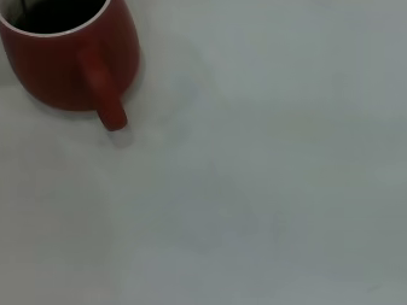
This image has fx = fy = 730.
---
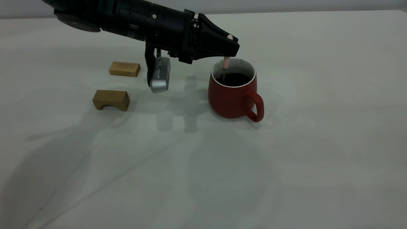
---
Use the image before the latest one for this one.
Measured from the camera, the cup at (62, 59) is 54.2cm away.
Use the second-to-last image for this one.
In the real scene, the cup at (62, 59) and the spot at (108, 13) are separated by 4.8cm, point to point.
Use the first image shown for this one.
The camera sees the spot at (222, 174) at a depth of 54.0cm.
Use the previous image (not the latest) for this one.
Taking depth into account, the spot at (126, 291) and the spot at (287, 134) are 16.8cm apart.
